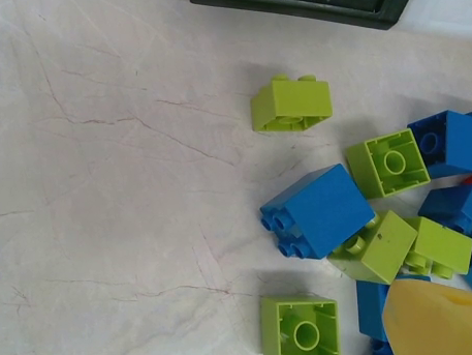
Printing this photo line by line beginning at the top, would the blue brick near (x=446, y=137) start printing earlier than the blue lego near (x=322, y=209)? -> yes
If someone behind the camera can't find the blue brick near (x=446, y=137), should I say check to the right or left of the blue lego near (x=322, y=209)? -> right
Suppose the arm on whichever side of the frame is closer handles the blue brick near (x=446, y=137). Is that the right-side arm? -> yes
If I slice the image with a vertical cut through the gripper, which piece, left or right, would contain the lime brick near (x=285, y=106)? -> right
